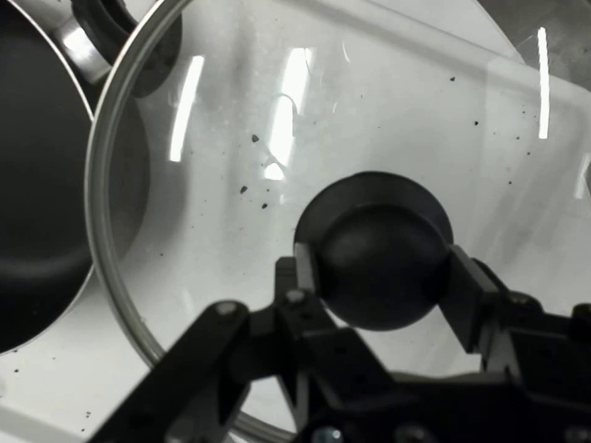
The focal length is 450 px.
From the look of it, the surface at (141, 337) is 23 centimetres from the camera.
In camera coordinates, the surface at (109, 208) has a depth of 22 centimetres.
In camera coordinates, the surface at (406, 204) has a depth of 16 centimetres.
In camera coordinates, the surface at (27, 224) has a depth of 38 centimetres.
The range from the camera to the surface at (388, 316) is 15 centimetres.
Seen from the camera, the surface at (395, 196) lies at a depth of 16 centimetres.
